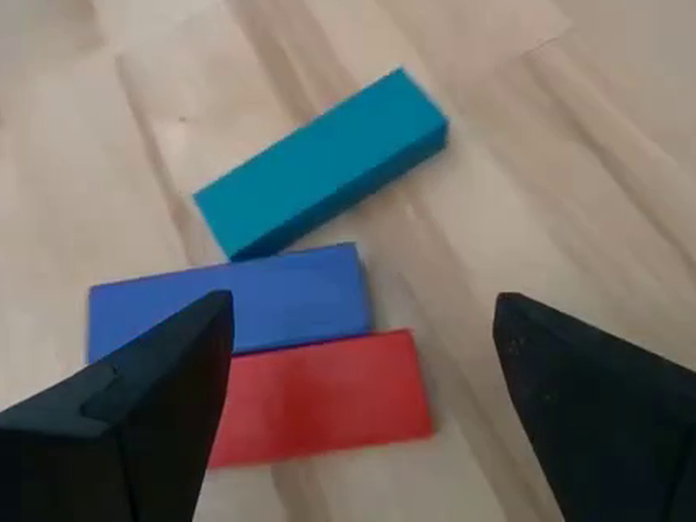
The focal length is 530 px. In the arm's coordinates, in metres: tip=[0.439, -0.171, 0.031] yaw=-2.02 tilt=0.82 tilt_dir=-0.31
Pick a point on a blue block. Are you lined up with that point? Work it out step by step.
Blue block: at (337, 160)
Spot straight below the gripper: (369, 346)
Gap right in the image ≈ -0.006 m
Gap up in the image ≈ 0.052 m
Image right, in the arm's axes = (cos(yaw), sin(yaw)) = (cos(-2.02), sin(-2.02)) = (-0.434, -0.901)
Image up, in the arm's axes = (-sin(yaw), cos(yaw)) = (0.901, -0.434)
Move = gap right * image right + gap up * image up = -0.006 * (-0.434, -0.901) + 0.052 * (0.901, -0.434) = (0.049, -0.017) m
Target = tip + move = (0.439, -0.171) + (0.049, -0.017) = (0.488, -0.188) m
Distance to move = sqrt(0.049^2 + (-0.017)^2) = 0.052 m
Lined up (within 0.02 m)? 0.052 >= 0.02, so no
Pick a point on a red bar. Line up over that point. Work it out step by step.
Red bar: at (322, 398)
Spot straight below the gripper: (369, 346)
Gap right in the image ≈ -0.011 m
Gap up in the image ≈ -0.011 m
Image right, in the arm's axes = (cos(yaw), sin(yaw)) = (cos(-2.02), sin(-2.02)) = (-0.434, -0.901)
Image up, in the arm's axes = (-sin(yaw), cos(yaw)) = (0.901, -0.434)
Move = gap right * image right + gap up * image up = -0.011 * (-0.434, -0.901) + (-0.011) * (0.901, -0.434) = (-0.005, 0.015) m
Target = tip + move = (0.439, -0.171) + (-0.005, 0.015) = (0.434, -0.156) m
Distance to move = sqrt((-0.005)^2 + 0.015^2) = 0.016 m
Already lined up (within 0.02 m)? 0.016 < 0.02, so yes
